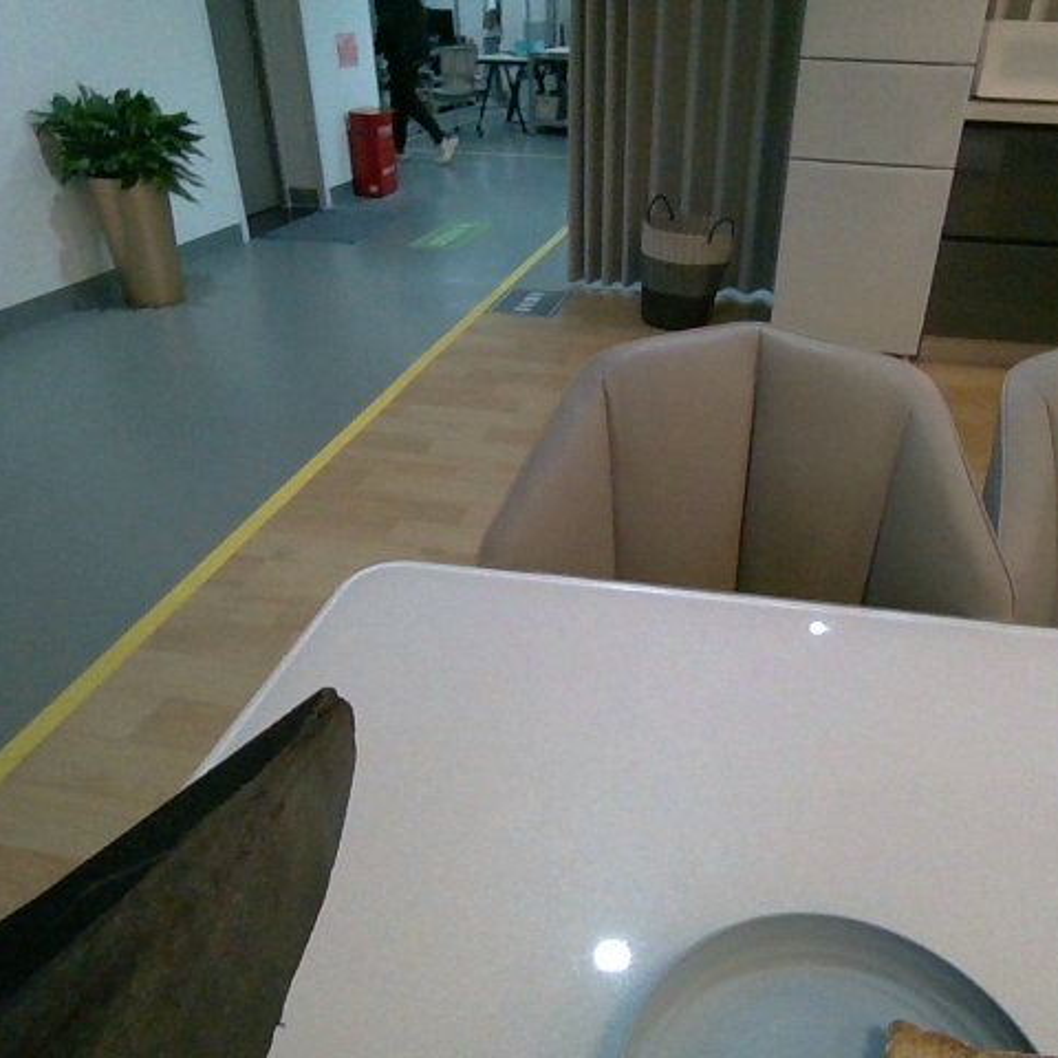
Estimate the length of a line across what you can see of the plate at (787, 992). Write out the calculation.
Real size: about 16.0 cm
Edges: (651, 986), (977, 986)
Size in pixels = 977 - 651 = 326 px
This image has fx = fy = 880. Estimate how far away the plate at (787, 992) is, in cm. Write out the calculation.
Distance = focal length * real size / size in pixels = 880 * 16.0 / 326 = 43.2 cm
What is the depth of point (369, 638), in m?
0.725
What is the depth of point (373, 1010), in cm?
44.3
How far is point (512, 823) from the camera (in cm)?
55.4
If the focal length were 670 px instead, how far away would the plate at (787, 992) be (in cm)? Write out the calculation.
Distance = focal length * real size / size in pixels = 670 * 16.0 / 326 = 32.9 cm
